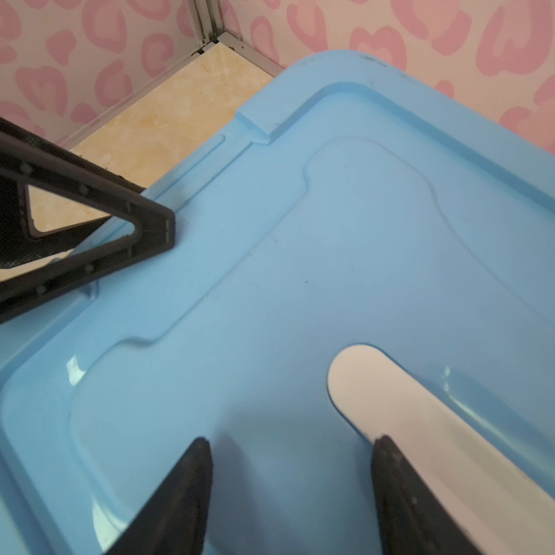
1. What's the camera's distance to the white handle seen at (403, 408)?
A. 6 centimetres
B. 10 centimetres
B
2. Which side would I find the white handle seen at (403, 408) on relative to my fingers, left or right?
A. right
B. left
A
